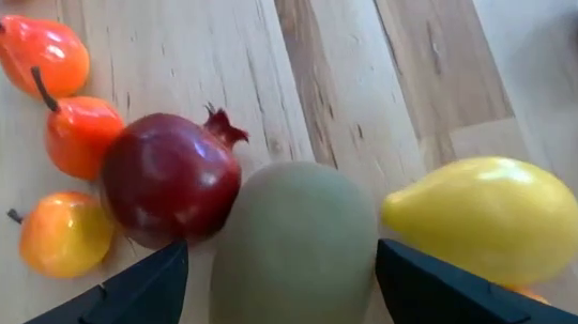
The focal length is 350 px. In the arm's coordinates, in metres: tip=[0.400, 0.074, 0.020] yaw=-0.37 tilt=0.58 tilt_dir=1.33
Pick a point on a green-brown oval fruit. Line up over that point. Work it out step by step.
Green-brown oval fruit: pixel (292, 266)
Where the gripper would land: (288, 251)
Error right in the image ≈ 0.001 m
Error up in the image ≈ -0.005 m
Image right, in the arm's axes = (cos(yaw), sin(yaw)) = (cos(-0.37), sin(-0.37)) = (0.932, -0.362)
Image up, in the arm's axes = (-sin(yaw), cos(yaw)) = (0.362, 0.932)
Move = error right × image right + error up × image up = 0.001 × (0.932, -0.362) + (-0.005) × (0.362, 0.932) = (-0.001, -0.005) m
New position = tip + move = (0.400, 0.074) + (-0.001, -0.005) = (0.399, 0.069) m
Distance to move = √((-0.001)² + (-0.005)²) = 0.005 m
Already lined up (within 0.02 m)? 0.005 < 0.02, so yes
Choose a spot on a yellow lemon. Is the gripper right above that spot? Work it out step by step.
Yellow lemon: pixel (485, 218)
Where the gripper would land: (288, 251)
Error right in the image ≈ 0.062 m
Error up in the image ≈ 0.010 m
Image right, in the arm's axes = (cos(yaw), sin(yaw)) = (cos(-0.37), sin(-0.37)) = (0.932, -0.362)
Image up, in the arm's axes = (-sin(yaw), cos(yaw)) = (0.362, 0.932)
Move = error right × image right + error up × image up = 0.062 × (0.932, -0.362) + 0.010 × (0.362, 0.932) = (0.061, -0.013) m
New position = tip + move = (0.400, 0.074) + (0.061, -0.013) = (0.461, 0.061) m
Distance to move = √(0.061² + (-0.013)²) = 0.062 m
Lined up (within 0.02 m)? 0.062 ≥ 0.02, so no
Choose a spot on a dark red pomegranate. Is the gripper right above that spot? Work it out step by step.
Dark red pomegranate: pixel (169, 175)
Where the gripper would land: (288, 251)
Error right in the image ≈ -0.037 m
Error up in the image ≈ 0.023 m
Image right, in the arm's axes = (cos(yaw), sin(yaw)) = (cos(-0.37), sin(-0.37)) = (0.932, -0.362)
Image up, in the arm's axes = (-sin(yaw), cos(yaw)) = (0.362, 0.932)
Move = error right × image right + error up × image up = -0.037 × (0.932, -0.362) + 0.023 × (0.362, 0.932) = (-0.026, 0.035) m
New position = tip + move = (0.400, 0.074) + (-0.026, 0.035) = (0.374, 0.109) m
Distance to move = √((-0.026)² + 0.035²) = 0.044 m
Lined up (within 0.02 m)? 0.044 ≥ 0.02, so no
